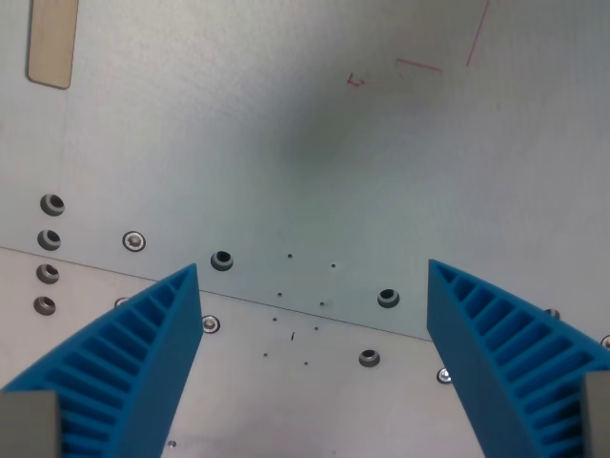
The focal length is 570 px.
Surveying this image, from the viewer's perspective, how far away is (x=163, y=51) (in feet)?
1.289

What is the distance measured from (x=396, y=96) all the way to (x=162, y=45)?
0.164 meters

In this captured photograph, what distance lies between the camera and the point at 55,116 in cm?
40.8

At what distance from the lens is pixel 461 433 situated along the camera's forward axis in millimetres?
523

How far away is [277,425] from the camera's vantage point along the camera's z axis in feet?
1.671

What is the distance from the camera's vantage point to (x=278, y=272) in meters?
0.456

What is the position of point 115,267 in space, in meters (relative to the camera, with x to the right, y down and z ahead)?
(-0.150, 0.025, 0.451)

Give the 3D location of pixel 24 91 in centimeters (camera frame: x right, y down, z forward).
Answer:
(-19.6, -9.9, 40.1)

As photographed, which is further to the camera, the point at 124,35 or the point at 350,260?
the point at 350,260

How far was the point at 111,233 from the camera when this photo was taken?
1.445ft

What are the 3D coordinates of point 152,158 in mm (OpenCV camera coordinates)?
(-113, -55, 421)

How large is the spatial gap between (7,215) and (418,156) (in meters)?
0.309

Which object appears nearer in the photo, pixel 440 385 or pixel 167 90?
pixel 167 90

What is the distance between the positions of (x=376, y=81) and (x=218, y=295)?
20.5cm

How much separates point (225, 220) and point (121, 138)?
95 mm

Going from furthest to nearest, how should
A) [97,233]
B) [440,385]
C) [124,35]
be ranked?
[440,385] → [97,233] → [124,35]

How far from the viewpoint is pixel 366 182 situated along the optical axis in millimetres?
432

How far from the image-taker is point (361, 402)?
503mm

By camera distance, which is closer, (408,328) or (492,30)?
(492,30)

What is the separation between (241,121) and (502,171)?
0.196 meters

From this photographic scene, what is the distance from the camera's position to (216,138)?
0.416 meters

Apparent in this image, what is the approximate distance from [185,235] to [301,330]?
12.3 cm

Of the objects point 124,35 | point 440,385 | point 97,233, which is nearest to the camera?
point 124,35
